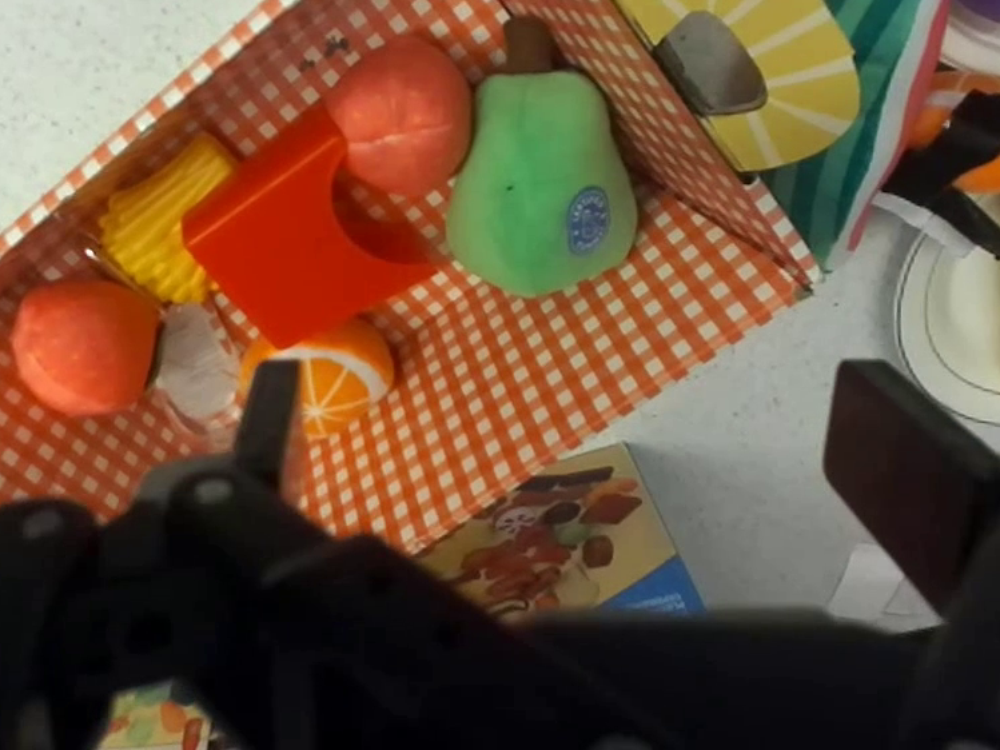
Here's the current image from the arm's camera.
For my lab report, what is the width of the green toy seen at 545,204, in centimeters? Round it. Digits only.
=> 6
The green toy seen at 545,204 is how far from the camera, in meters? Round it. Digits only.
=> 0.33
